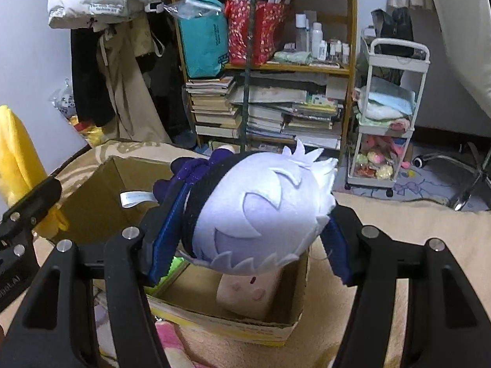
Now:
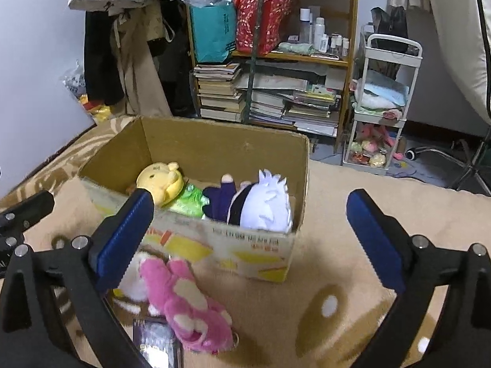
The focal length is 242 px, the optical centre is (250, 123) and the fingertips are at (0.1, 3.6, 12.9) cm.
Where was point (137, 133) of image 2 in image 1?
[110, 176]
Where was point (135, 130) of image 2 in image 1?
[107, 173]
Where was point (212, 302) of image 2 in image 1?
out of view
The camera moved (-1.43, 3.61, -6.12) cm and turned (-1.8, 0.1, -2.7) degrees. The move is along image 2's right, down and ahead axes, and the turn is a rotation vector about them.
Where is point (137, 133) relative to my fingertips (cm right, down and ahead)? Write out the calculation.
In image 1: (110, 176)
Lens distortion: too large to triangulate
Estimated depth ≈ 32.9 cm
Right of the camera ≈ -16.7 cm
Down from the camera ≈ 1.5 cm
Offset = (right, down, depth) - fingertips = (-16.7, 1.5, 32.9) - (0.1, 3.6, 12.9) = (-16.8, -2.1, 20.0) cm
Is that point where the fingertips would close? no
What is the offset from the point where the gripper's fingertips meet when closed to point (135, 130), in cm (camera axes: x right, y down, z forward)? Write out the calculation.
In image 1: (107, 173)
Lens distortion: too large to triangulate
Estimated depth ≈ 32.5 cm
Right of the camera ≈ -16.8 cm
Down from the camera ≈ 1.0 cm
Offset = (right, down, depth) - fingertips = (-16.8, 1.0, 32.5) - (0.1, 3.6, 12.9) = (-16.9, -2.6, 19.6) cm
Is that point where the fingertips would close? no
